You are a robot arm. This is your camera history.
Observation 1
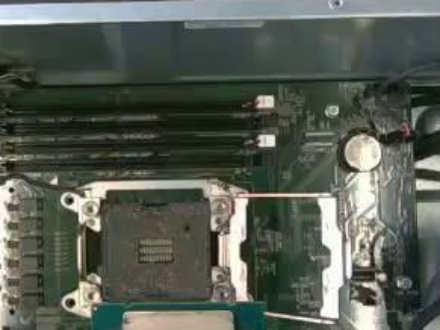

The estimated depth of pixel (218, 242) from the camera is thirty-three centimetres.
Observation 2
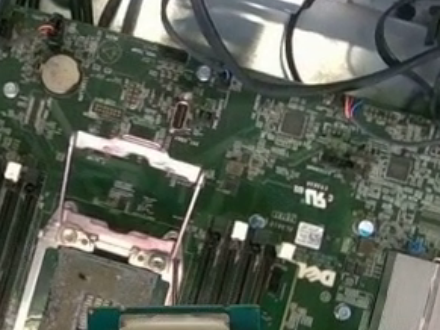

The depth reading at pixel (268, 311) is thirty-one centimetres.
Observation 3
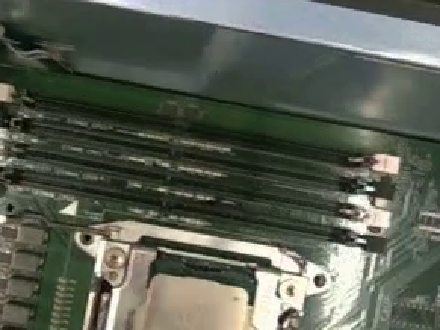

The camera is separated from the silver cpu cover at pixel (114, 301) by twenty-three centimetres.
